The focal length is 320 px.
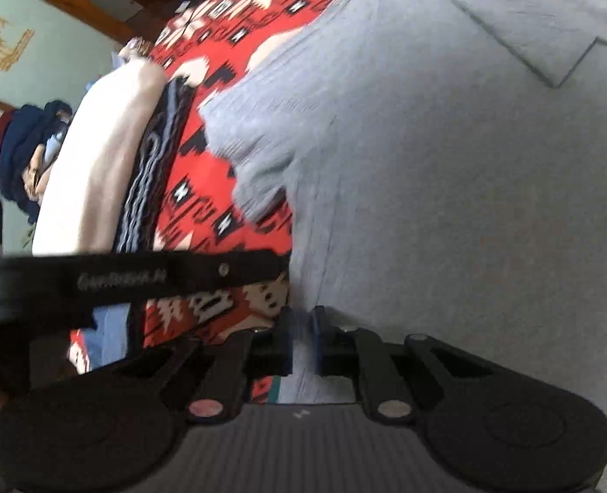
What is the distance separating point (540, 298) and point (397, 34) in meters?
0.198

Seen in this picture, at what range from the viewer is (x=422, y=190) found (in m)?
0.167

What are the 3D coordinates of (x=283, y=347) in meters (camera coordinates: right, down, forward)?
(-0.006, 0.030, 0.092)

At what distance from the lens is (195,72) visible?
31.3 centimetres

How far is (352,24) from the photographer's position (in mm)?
212

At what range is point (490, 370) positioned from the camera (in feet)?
0.206

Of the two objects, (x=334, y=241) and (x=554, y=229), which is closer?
(x=554, y=229)

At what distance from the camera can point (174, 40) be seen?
1.224 feet

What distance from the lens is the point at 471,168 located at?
0.155 meters

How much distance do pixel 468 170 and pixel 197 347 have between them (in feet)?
0.513

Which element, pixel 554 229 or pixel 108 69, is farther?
pixel 108 69

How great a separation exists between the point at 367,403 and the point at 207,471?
0.033 m

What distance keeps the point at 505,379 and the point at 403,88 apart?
183mm

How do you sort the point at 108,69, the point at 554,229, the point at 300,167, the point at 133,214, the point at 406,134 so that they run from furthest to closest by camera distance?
the point at 108,69 > the point at 133,214 > the point at 300,167 > the point at 406,134 > the point at 554,229

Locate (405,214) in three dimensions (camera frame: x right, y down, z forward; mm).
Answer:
(56, -17, 170)

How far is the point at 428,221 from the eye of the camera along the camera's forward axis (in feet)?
0.535

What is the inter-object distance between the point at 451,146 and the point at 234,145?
0.156 metres

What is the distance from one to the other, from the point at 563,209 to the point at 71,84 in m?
2.071

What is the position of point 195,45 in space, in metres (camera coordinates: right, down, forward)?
(-0.137, -0.255, 0.334)

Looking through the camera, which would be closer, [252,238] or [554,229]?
[554,229]

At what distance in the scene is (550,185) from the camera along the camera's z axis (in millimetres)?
131

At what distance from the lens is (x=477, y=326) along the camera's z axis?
0.140 meters

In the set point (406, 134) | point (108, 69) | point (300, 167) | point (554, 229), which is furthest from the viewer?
point (108, 69)
